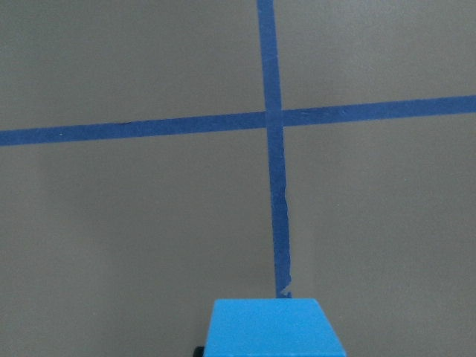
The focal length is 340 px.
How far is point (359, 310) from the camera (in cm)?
20.7
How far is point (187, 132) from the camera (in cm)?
21.3
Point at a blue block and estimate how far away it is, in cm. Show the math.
Pixel: (256, 327)
Endpoints: (210, 327), (331, 327)
Span in pixels = 331 - 210 = 121 px
Physical span ≈ 4.7 cm
Distance from the camera = focal length * physical span / span in pixels = 340 * 4.7 / 121 = 13.2 cm
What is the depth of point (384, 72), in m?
0.20
